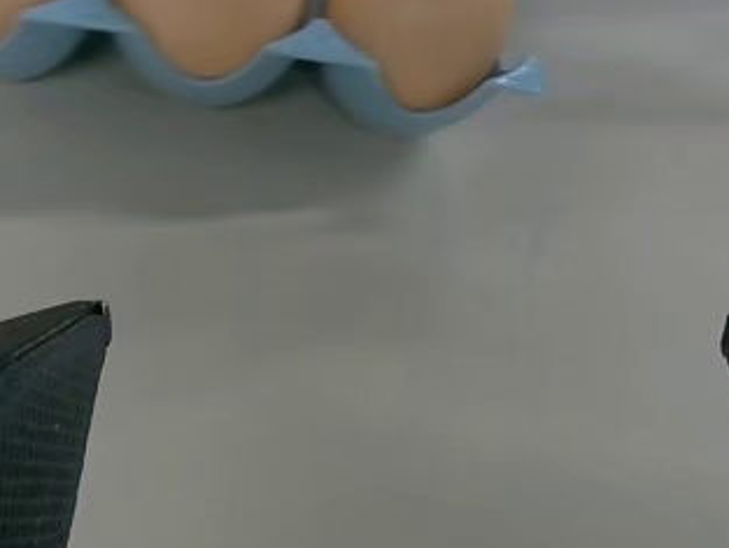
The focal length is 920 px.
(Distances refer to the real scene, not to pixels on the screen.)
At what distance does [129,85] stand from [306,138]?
0.043 metres

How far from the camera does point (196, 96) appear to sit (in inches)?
7.76

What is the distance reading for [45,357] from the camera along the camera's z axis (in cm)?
8.2

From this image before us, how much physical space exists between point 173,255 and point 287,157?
0.127 feet

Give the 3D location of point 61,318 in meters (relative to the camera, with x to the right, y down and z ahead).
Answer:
(-0.030, 0.004, 0.091)

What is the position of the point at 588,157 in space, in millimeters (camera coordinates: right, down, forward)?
(53, -28, 220)

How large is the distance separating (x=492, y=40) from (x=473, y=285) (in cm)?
5.3

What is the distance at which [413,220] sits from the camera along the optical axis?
0.199m

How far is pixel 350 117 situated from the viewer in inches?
8.55

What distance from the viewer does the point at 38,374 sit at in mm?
80

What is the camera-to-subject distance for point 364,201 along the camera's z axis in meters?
0.200

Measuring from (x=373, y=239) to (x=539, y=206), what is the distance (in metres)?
0.040

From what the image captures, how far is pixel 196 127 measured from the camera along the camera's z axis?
0.207 metres

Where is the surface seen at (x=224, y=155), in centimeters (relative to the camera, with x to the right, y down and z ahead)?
(-3.1, -2.6, 20.2)

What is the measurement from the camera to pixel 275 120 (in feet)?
0.697

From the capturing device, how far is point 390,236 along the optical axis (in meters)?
0.194

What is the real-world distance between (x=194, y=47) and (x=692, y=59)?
144 mm
